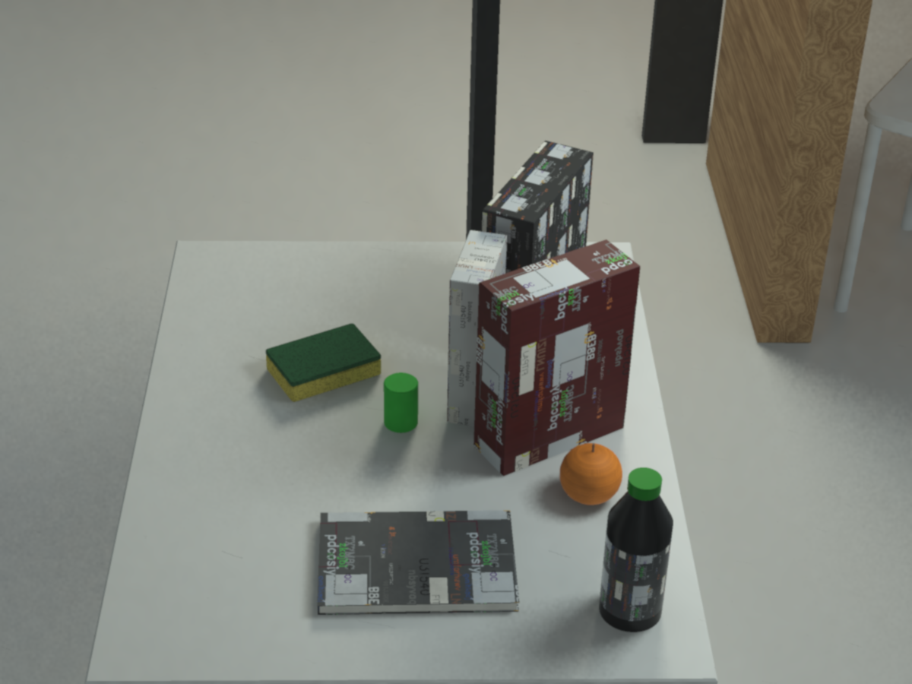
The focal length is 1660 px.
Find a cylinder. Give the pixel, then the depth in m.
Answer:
(400,402), 1.742 m

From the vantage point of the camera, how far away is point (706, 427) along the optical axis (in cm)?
308.6

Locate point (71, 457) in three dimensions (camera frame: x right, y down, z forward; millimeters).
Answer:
(-691, 208, 2981)

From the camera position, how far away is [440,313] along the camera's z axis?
6.391 ft

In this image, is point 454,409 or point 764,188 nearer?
point 454,409

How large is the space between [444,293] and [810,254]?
4.554ft

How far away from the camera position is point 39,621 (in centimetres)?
265.5

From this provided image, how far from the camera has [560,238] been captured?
6.004ft

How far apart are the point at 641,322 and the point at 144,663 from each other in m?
0.738

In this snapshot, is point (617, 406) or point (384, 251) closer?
point (617, 406)

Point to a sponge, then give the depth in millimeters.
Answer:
(323,362), 1821 millimeters

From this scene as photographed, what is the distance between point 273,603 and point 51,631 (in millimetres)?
1195

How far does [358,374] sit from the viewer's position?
1830 mm

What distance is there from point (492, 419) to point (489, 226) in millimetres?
212

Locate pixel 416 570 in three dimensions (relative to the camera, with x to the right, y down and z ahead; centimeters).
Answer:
(-3.7, 21.8, 158.3)

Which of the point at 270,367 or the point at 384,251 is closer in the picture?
the point at 270,367

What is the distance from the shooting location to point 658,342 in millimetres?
3300

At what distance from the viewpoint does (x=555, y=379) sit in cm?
167.8

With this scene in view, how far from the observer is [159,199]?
3702 mm
